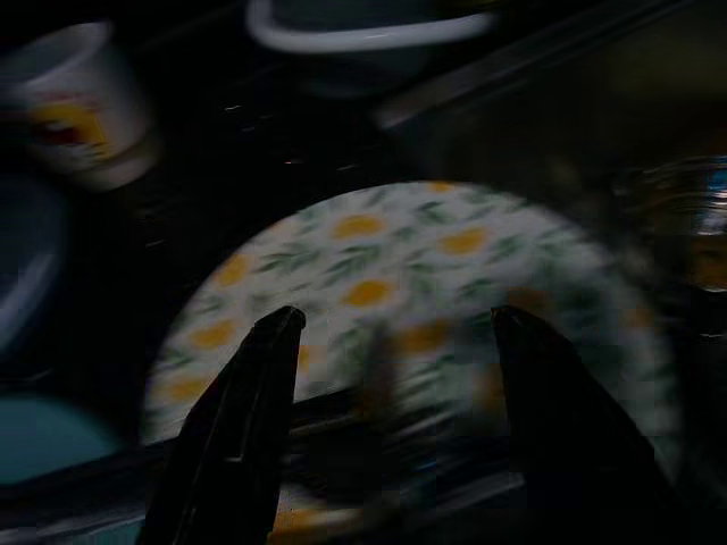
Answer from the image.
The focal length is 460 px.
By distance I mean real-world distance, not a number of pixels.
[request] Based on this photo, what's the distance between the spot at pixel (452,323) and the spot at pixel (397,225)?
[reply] About 6.2 cm
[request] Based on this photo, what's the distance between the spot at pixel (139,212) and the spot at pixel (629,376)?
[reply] About 28.9 cm
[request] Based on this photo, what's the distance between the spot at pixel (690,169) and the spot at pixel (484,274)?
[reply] About 36.7 cm
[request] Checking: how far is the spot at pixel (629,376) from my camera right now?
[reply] About 15.7 cm
